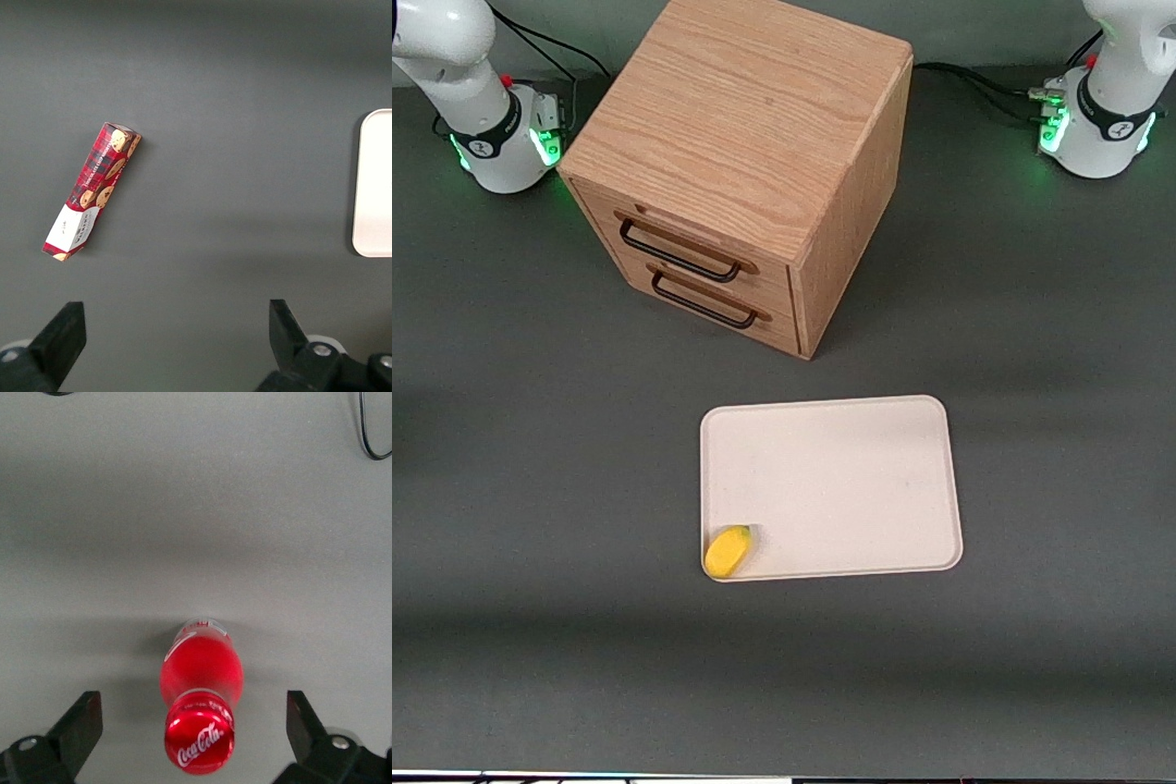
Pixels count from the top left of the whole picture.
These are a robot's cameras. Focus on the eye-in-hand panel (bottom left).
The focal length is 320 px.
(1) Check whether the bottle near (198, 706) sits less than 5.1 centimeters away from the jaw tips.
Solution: yes
